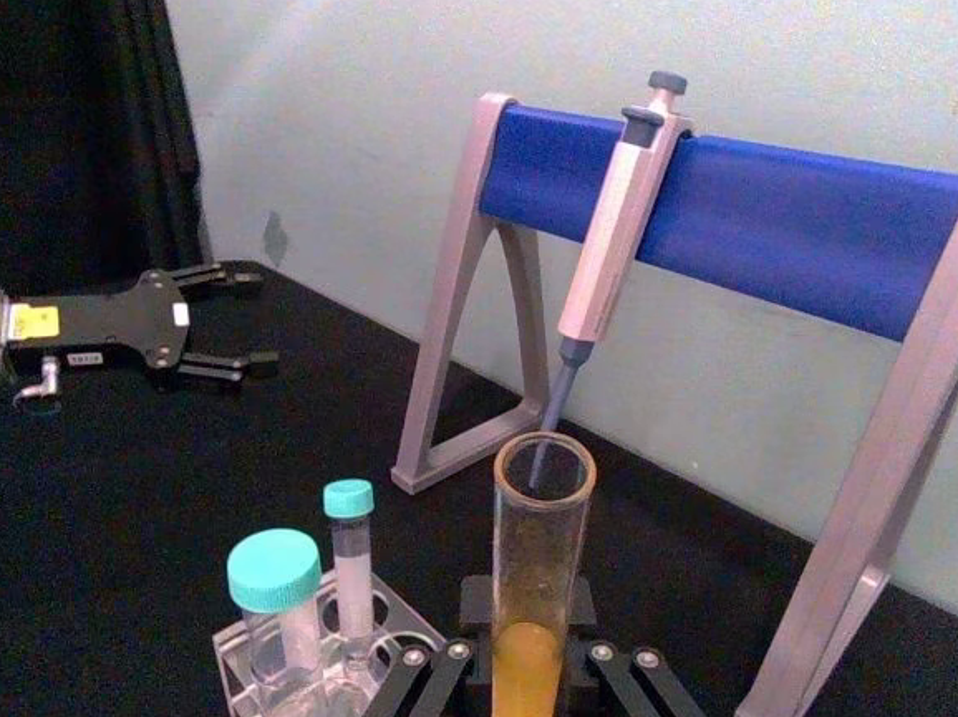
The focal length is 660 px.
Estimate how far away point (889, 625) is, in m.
0.39
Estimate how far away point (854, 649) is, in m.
0.38
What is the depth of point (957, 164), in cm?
33.8
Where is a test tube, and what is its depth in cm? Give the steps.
Location: (345, 497)
Opposite edges: (348, 479), (348, 669)
Span in pixels = 669 - 479 = 190 px
True span ~ 8.4 cm
Distance = focal length * true span / span in pixels = 660 * 8.4 / 190 = 29.2 cm
